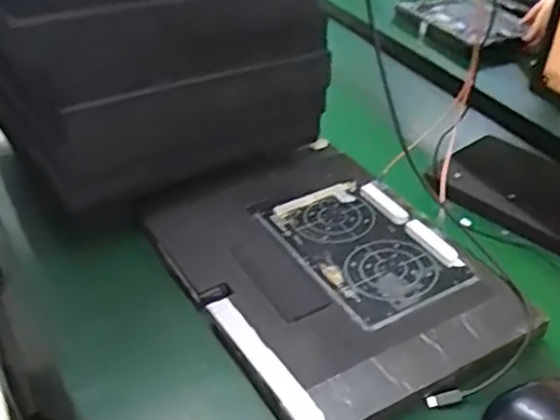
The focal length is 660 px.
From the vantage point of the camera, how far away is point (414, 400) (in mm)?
529

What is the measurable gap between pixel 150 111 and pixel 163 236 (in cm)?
12.4

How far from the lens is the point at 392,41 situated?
1266 millimetres

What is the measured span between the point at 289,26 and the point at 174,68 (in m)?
0.129

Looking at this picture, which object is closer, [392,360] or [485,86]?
[392,360]

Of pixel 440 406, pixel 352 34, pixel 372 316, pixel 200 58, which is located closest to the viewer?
pixel 440 406

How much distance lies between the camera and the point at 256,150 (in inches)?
29.13

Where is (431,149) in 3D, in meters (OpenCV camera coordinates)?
(0.167, -0.065, 0.721)

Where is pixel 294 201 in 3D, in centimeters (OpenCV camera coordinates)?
(1.7, -0.8, 72.5)

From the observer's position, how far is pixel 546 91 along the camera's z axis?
0.902m

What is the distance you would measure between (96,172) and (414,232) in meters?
0.321

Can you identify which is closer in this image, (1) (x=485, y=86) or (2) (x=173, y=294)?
(2) (x=173, y=294)

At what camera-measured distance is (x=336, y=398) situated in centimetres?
51.8

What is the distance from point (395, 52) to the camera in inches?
50.99

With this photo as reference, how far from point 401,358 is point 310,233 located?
0.187 metres

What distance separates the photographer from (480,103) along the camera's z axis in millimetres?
993

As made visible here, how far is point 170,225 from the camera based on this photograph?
69.3 centimetres

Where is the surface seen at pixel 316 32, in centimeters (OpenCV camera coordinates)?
(4.0, -18.2, 71.0)

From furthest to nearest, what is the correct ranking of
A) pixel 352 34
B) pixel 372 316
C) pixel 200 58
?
pixel 352 34 > pixel 200 58 > pixel 372 316

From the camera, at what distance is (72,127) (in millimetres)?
620

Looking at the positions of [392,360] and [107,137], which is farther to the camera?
[107,137]

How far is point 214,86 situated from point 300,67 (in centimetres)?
10.0

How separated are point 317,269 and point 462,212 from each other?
0.732 feet
